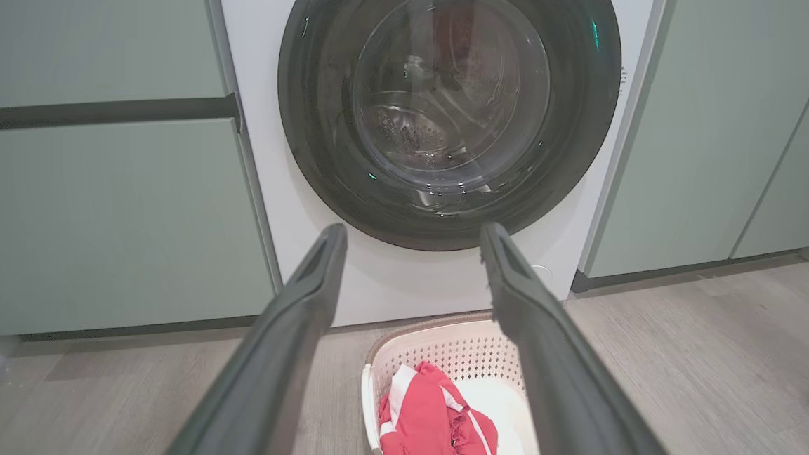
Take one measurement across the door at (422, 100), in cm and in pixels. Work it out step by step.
Physical size ≈ 48.1 cm
Endpoints: (279, 100), (616, 100)
Apparent size = 616 - 279 = 337 px
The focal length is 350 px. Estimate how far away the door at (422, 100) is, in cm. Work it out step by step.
Depth = focal length × physical size / apparent size = 350 × 48.1 / 337 = 50.0 cm
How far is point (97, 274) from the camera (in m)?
0.566
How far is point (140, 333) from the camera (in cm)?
65.9
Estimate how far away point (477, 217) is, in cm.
58.8
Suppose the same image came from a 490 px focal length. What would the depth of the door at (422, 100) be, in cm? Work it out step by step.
Depth = focal length × physical size / apparent size = 490 × 48.1 / 337 = 69.9 cm
